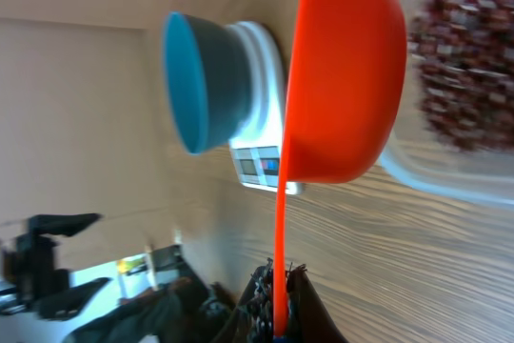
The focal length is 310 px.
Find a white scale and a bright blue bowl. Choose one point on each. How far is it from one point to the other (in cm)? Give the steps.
White scale: at (255, 144), depth ≈ 41.7 cm
Bright blue bowl: at (205, 58), depth ≈ 30.5 cm
Difference in the image plane ≈ 8.5 cm
Depth difference = 41.7 - 30.5 = 11.2 cm
Straight-line distance = sqrt(difference in the image plane^2 + depth difference^2) = sqrt(8.5^2 + 11.2^2) = 14.1 cm
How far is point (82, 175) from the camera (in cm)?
94.5
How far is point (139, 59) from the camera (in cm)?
102.6
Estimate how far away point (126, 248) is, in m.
1.037
